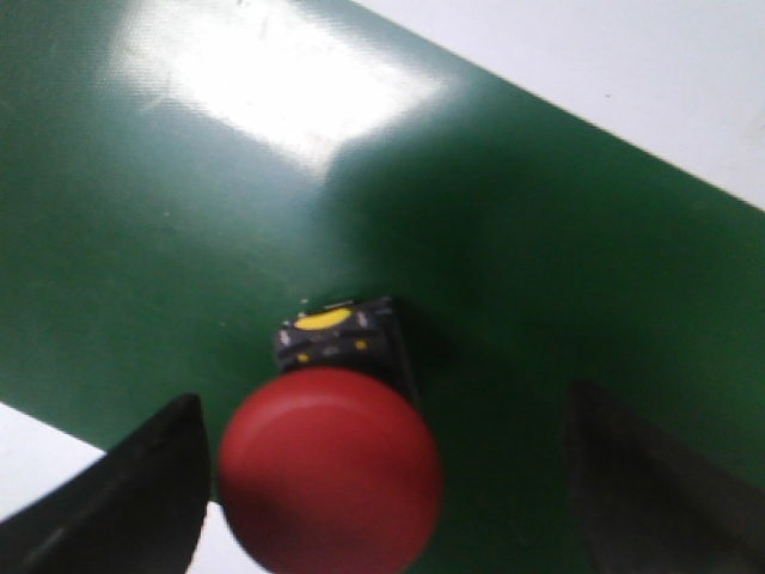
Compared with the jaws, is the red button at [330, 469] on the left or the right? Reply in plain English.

Left, judging by the image.

